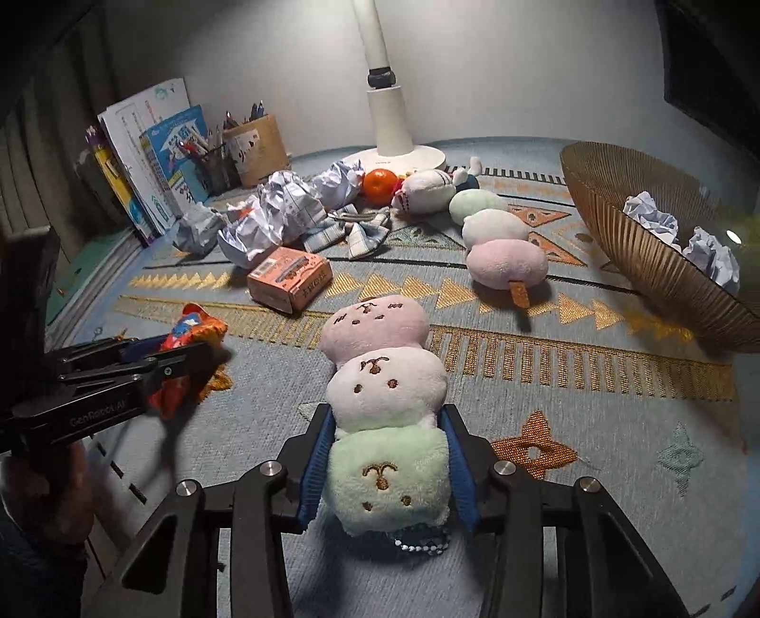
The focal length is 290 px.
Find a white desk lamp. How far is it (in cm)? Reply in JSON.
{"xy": [394, 153], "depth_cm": 34.2}
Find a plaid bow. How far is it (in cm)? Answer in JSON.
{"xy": [365, 235], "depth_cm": 23.3}
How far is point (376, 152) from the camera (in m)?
0.370
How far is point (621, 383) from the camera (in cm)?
12.4
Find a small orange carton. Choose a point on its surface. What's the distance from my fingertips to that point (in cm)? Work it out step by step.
Where the fingertips would meet: at (385, 417), depth ~ 12.9 cm
Small orange carton: at (286, 282), depth ~ 19.3 cm
Forward = object depth - fingertip depth = 19.3 - 12.9 = 6.4 cm
Right of the fingertips ~ -6.9 cm
Down from the fingertips ~ -7.4 cm
Total distance = sqrt(forward**2 + right**2 + down**2) = sqrt(6.4**2 + (-6.9)**2 + (-7.4)**2) = 12.0 cm
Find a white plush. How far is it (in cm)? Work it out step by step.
Position in the image: (389, 387)
Edges: (326, 397), (447, 383)
Size in pixels = sqrt((447 - 326)**2 + (397 - 383)**2) = 122 px
True size ~ 4.8 cm
Distance from the camera = focal length * true size / size in pixels = 290 * 4.8 / 122 = 11.4 cm
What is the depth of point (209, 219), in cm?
28.7
